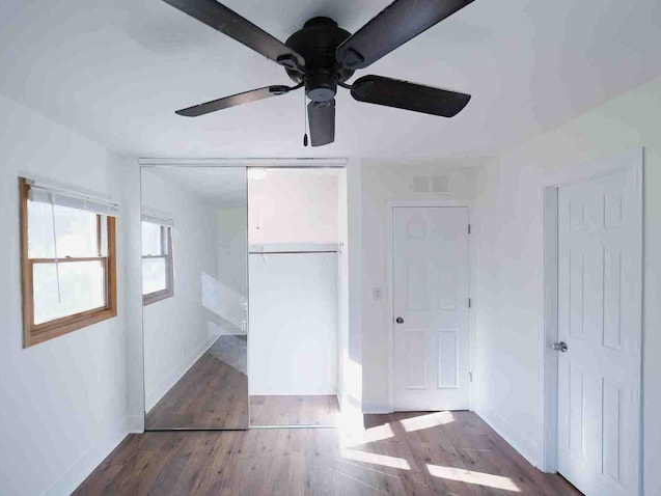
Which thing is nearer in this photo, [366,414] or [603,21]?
[603,21]

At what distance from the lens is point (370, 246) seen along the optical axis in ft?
11.0

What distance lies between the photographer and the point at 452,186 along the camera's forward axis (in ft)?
11.2

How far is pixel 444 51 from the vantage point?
1.46 m

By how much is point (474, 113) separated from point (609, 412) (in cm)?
189

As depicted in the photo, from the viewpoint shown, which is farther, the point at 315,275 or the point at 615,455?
the point at 315,275

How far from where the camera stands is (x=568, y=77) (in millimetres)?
1700

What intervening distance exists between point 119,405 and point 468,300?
10.4 feet

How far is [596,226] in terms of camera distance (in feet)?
7.10

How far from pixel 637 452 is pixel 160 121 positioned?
3207mm

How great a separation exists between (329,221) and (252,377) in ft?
6.03

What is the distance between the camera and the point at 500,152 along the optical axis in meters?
2.98

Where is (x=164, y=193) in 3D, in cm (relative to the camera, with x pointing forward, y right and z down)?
(319, -146, -48)

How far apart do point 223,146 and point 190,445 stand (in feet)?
7.75

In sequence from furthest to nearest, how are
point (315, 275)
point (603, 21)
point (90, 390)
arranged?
point (315, 275)
point (90, 390)
point (603, 21)

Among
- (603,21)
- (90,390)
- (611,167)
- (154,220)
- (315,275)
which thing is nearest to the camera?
(603,21)

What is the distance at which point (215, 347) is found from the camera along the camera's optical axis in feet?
10.6

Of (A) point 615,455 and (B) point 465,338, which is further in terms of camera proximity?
(B) point 465,338

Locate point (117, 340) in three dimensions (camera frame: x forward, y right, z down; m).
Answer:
(2.97, -1.74, 0.76)

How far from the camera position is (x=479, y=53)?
148 centimetres

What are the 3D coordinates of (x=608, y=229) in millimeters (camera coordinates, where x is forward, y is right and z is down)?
(2073, 1584, -104)

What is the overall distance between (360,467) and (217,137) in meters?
2.54

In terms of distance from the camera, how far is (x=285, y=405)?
11.8ft
